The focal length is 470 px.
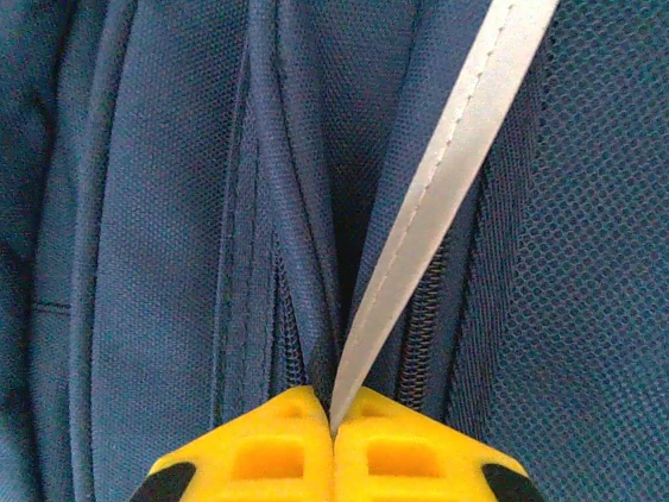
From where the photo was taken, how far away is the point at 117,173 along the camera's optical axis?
0.351 feet

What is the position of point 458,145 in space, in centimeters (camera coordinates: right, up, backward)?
(1.9, 1.6, -7.0)

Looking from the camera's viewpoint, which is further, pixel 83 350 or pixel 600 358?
pixel 83 350

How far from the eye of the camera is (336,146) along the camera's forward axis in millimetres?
99

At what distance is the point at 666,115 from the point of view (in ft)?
0.294

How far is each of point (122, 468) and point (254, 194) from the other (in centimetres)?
8.4

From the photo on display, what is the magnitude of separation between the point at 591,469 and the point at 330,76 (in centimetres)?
10.1

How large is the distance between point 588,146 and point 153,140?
0.304ft

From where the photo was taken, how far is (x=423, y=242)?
0.073 m

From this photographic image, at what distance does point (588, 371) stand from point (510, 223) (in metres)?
0.037

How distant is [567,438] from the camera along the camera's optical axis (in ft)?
0.331

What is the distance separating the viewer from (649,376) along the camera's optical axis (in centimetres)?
9.9

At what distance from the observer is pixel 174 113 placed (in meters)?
0.104

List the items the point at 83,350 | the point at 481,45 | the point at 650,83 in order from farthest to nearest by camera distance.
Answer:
the point at 83,350 → the point at 650,83 → the point at 481,45

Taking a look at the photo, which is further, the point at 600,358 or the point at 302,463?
the point at 600,358

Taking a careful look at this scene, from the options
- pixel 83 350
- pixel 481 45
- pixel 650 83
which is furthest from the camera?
pixel 83 350

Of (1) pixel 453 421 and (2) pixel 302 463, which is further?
(1) pixel 453 421

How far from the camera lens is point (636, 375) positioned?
99 millimetres

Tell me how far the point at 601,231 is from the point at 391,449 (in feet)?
0.201

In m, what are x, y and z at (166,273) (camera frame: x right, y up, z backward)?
(-0.040, -0.005, -0.111)

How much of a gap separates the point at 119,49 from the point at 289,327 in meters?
0.075

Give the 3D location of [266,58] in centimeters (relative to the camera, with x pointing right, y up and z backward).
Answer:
(-1.3, 3.6, -8.6)

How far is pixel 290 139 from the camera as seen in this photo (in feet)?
0.290
